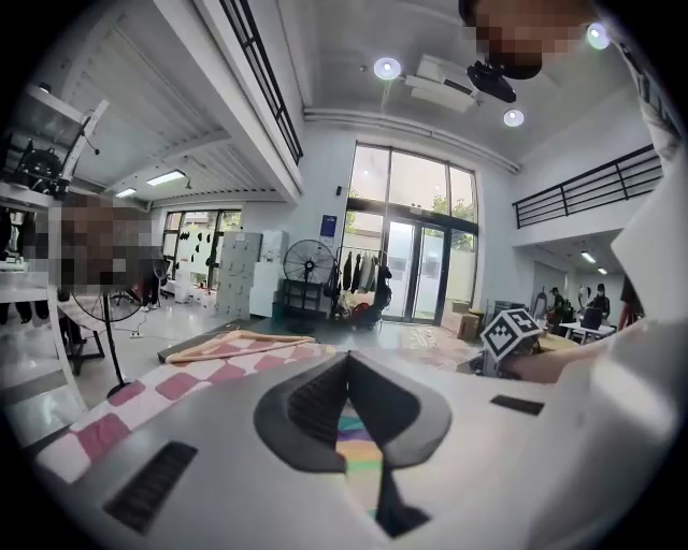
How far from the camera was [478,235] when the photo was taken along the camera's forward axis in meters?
3.47

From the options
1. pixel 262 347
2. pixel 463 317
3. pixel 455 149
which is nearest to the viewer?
pixel 262 347

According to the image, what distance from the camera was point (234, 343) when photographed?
0.41 m

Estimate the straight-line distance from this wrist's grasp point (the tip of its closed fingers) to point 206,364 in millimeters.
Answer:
405

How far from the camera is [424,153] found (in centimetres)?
345.4

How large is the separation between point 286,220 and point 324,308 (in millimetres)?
2019

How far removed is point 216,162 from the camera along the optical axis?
1.99 m

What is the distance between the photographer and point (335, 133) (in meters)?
3.26

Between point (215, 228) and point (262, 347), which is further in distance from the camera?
point (215, 228)

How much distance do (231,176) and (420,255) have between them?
4.37m

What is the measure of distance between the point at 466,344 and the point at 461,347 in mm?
246

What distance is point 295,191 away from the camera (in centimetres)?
295.2

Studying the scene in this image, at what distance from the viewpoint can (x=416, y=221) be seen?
3.55 m

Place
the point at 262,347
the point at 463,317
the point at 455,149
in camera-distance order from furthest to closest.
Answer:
the point at 455,149 > the point at 463,317 > the point at 262,347

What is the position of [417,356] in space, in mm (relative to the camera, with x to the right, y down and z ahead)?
(254, 287, 503)

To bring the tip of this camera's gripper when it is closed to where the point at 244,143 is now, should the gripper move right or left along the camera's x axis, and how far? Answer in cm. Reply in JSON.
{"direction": "left", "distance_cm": 116.2}

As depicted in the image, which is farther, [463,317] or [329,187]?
[329,187]

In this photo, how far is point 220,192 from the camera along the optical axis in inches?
125.14

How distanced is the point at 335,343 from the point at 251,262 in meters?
2.15

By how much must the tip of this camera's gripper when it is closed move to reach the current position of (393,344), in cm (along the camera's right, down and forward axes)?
(74.6, 102.5, 220.4)

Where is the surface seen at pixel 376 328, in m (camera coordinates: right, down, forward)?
(0.621, 1.051, 3.018)

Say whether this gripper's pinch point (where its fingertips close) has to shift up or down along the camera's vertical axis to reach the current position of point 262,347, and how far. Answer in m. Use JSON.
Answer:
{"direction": "down", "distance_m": 0.168}

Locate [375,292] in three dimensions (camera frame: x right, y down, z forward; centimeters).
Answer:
(63.6, 38.6, 327.5)

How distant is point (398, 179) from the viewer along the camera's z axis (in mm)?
3542

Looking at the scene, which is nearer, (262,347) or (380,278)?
(262,347)

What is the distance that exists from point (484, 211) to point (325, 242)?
4096mm

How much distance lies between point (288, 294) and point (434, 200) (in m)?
4.09
